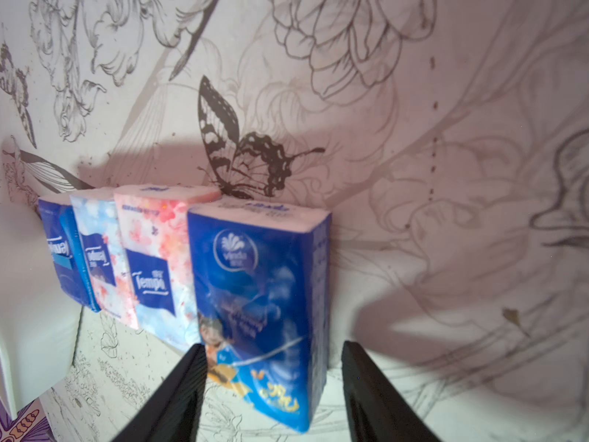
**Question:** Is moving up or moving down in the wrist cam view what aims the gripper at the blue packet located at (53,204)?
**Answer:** Up

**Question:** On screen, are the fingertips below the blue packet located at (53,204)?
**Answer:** Yes

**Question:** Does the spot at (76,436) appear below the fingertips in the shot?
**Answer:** Yes

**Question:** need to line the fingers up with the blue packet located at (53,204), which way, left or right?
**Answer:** Left

